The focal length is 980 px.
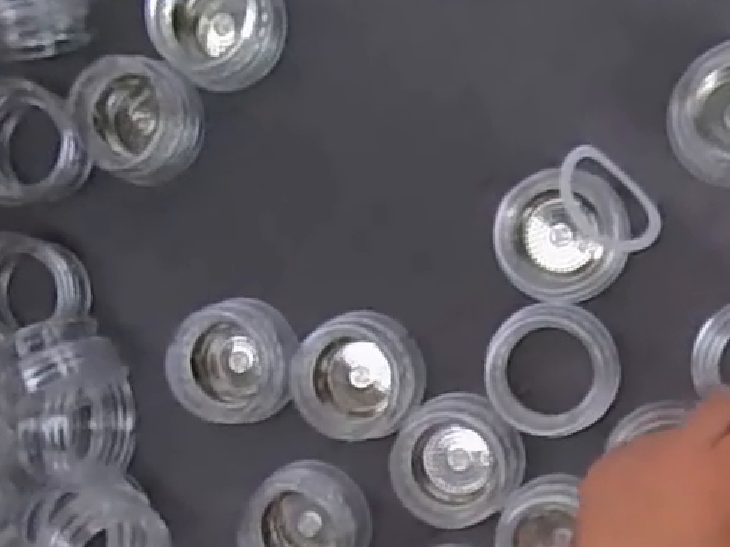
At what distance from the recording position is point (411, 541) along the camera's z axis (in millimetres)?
513

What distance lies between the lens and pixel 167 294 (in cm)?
55.4

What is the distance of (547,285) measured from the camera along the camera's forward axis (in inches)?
18.29

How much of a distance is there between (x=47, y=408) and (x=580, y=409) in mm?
264

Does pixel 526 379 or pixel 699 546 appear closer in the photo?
pixel 699 546

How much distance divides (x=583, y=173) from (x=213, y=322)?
205mm

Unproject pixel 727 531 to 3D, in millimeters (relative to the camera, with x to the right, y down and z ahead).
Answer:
(130, 92, 335)

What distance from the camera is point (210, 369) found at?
52.0 cm

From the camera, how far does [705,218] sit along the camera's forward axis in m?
0.458

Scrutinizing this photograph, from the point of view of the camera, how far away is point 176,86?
519 mm

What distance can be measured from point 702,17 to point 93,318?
13.84 inches

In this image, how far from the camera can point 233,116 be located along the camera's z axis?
0.538 metres

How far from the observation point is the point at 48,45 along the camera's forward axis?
53.5cm

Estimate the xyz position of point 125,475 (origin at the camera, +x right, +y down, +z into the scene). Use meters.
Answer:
(-0.129, 0.111, 0.541)

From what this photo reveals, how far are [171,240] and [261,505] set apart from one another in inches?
6.01

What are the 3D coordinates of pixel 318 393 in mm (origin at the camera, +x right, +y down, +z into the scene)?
(-23, 62, 499)

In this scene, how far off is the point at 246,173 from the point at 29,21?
12.9 centimetres

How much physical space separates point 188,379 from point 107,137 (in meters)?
0.135

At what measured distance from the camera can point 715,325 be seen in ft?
1.493
